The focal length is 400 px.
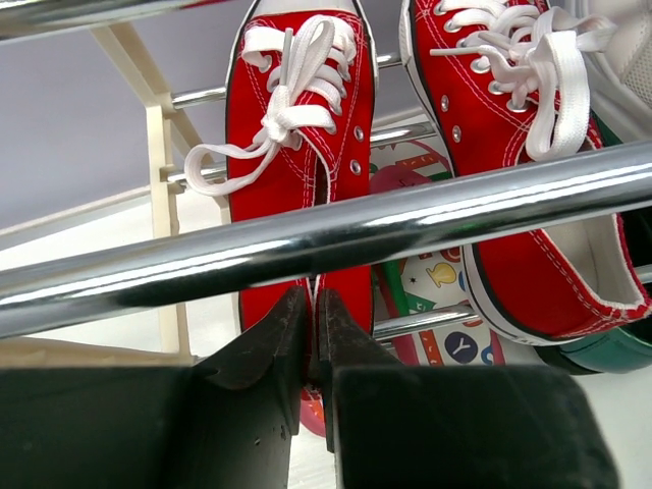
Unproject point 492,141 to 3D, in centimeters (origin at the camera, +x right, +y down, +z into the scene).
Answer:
(7.0, -4.7, 17.0)

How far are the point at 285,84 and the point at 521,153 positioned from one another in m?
0.102

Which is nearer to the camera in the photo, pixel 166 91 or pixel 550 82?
pixel 550 82

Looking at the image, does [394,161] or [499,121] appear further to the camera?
[394,161]

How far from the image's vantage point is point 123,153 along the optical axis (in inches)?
15.55

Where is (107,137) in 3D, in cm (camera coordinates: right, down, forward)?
(-20.7, -10.6, 36.8)

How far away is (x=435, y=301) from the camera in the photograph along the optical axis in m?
0.331

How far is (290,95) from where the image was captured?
17.0 cm

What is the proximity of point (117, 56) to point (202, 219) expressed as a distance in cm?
23.4

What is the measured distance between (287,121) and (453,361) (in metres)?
0.236

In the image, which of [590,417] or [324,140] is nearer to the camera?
[590,417]

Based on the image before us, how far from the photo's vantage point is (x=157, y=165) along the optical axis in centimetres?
23.7

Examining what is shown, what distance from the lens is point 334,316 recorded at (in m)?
0.108

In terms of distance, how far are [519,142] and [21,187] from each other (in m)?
0.453

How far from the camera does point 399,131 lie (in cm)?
24.0

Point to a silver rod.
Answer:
(408, 219)

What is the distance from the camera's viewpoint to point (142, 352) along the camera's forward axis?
16.5cm

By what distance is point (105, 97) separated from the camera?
32.7 centimetres
